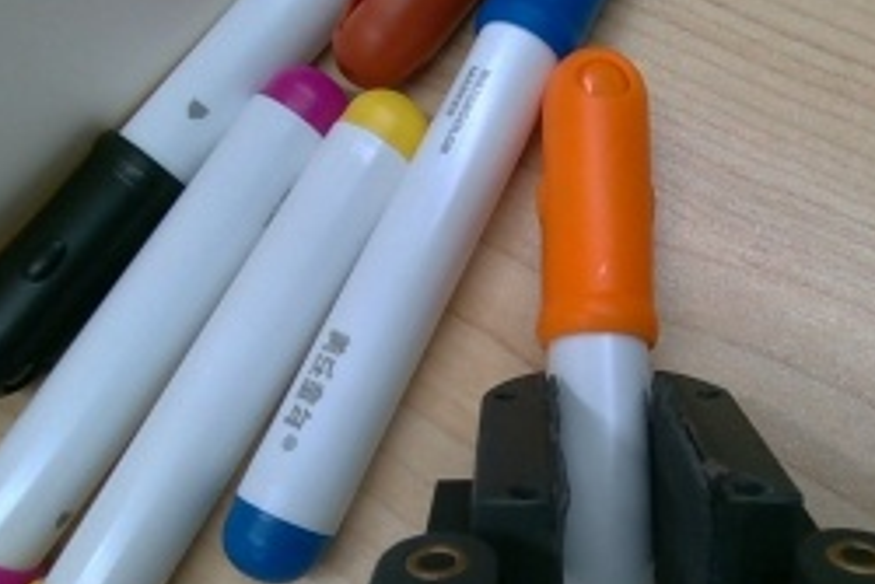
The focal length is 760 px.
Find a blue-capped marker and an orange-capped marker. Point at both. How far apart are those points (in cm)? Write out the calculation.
Blue-capped marker: pixel (379, 333), depth ≈ 11.1 cm
Orange-capped marker: pixel (593, 113), depth ≈ 9.4 cm
Difference across the image ≈ 4.0 cm
Depth difference = 11.1 − 9.4 = 1.7 cm
Straight-line distance = √(difference across the image² + depth difference²) = √(4.0² + 1.7²) = 4.3 cm
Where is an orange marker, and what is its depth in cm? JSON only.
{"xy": [600, 319], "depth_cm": 9.0}
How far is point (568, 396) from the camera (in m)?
0.090
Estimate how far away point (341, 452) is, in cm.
10.6
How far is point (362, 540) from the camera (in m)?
0.114
